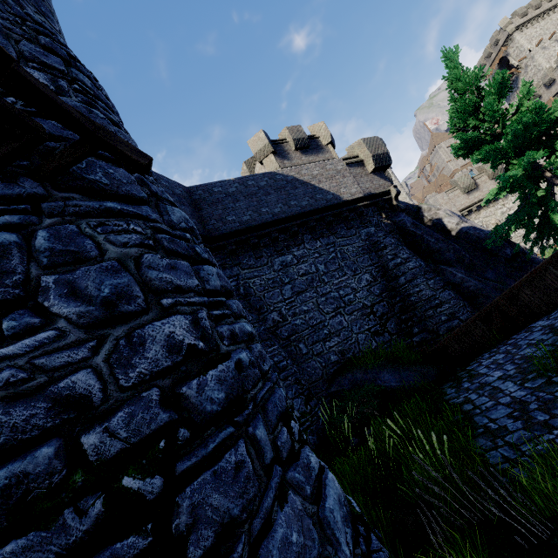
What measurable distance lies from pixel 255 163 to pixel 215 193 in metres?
10.2

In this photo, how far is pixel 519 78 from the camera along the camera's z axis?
175ft

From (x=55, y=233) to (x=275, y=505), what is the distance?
3079 millimetres

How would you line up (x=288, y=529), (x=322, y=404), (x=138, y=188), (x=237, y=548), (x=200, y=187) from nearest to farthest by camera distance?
(x=237, y=548) → (x=288, y=529) → (x=138, y=188) → (x=322, y=404) → (x=200, y=187)

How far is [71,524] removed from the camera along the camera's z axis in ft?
5.28

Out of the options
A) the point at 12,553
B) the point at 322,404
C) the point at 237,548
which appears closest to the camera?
the point at 12,553

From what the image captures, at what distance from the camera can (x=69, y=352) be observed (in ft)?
6.27

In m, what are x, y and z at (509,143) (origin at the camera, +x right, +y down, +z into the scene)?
(8.92, -5.24, 10.79)

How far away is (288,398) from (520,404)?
5.39 metres

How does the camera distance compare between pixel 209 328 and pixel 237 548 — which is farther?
pixel 209 328

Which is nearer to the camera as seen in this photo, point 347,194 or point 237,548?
point 237,548

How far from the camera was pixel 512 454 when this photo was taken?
4.06m

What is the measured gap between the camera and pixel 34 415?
1.68m

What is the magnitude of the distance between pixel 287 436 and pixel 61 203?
346 centimetres

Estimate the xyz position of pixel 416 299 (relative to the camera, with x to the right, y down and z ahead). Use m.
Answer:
(6.00, 0.90, 12.19)

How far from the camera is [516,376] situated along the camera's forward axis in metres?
6.27

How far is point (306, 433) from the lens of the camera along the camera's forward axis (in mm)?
7973

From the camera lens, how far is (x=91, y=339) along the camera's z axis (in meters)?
2.05

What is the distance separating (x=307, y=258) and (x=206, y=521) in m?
11.0

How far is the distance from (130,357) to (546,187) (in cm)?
1536

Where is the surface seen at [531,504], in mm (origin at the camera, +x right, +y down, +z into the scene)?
(2850, 2545, 3150)

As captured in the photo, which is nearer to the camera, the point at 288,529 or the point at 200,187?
the point at 288,529

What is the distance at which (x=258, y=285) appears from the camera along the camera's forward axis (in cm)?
1130
